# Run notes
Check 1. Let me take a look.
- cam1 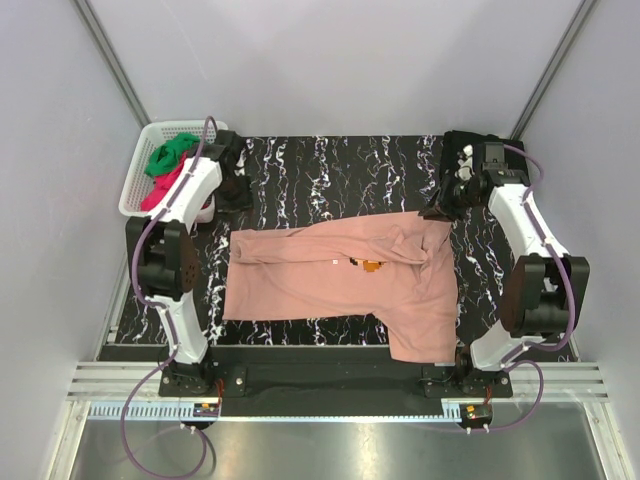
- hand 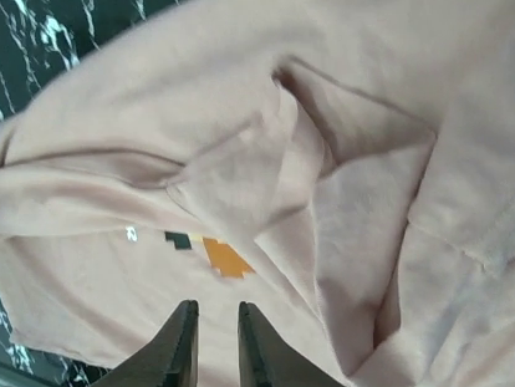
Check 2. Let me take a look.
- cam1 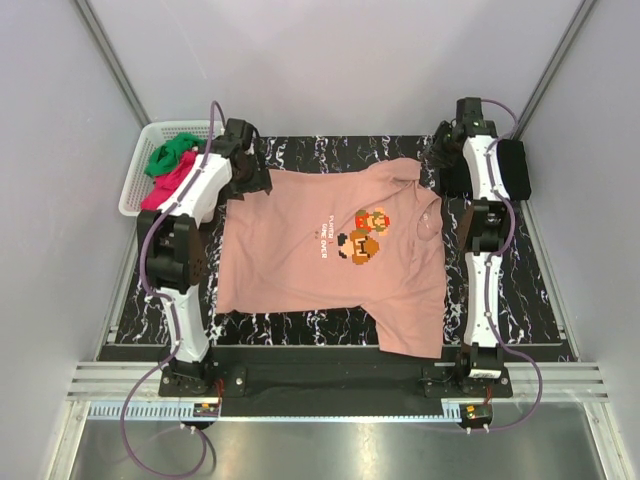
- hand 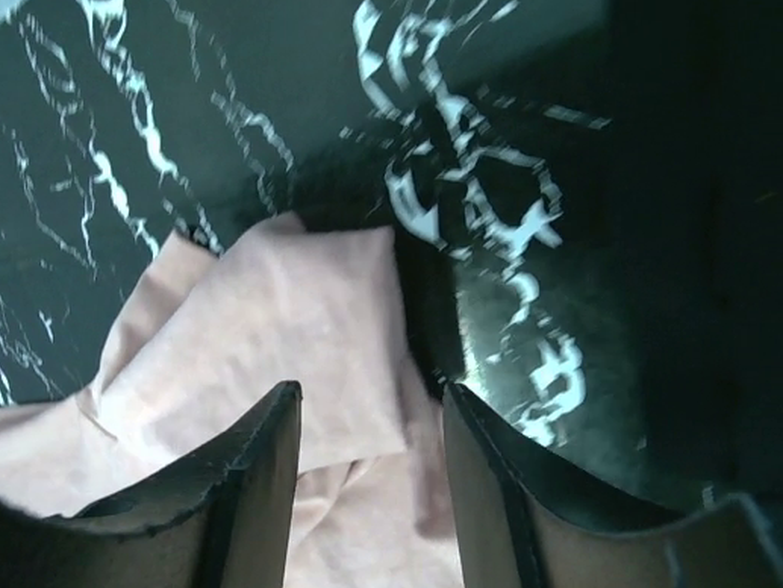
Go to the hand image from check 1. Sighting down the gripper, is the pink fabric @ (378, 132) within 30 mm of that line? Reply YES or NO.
NO
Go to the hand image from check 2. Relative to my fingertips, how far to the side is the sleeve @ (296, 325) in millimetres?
Roughly 25 mm to the left.
